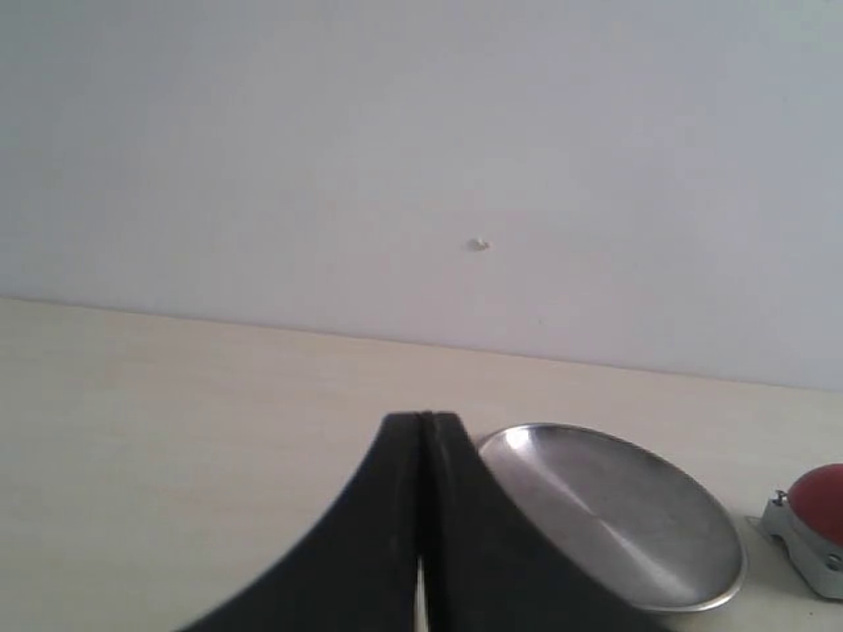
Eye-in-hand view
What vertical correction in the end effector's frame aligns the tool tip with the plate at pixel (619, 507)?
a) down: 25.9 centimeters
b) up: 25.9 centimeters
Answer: a
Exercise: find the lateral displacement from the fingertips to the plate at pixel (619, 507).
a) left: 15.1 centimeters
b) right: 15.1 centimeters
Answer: b
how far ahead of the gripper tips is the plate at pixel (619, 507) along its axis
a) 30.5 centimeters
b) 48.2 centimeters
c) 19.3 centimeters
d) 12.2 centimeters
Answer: a
